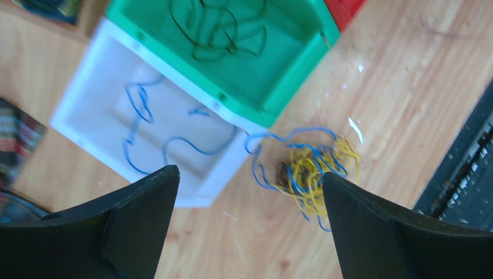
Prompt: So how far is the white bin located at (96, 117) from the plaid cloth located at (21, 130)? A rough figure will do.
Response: ~135 mm.

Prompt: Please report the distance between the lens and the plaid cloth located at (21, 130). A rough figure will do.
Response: ~329 mm.

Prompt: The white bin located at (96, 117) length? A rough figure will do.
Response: ~184 mm.

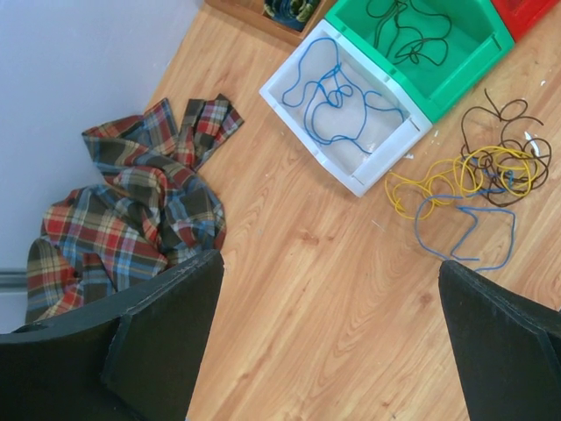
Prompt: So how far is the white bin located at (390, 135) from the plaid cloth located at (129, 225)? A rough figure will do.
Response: ~416 mm.

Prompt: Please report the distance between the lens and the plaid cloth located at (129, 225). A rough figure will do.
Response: ~575 mm.

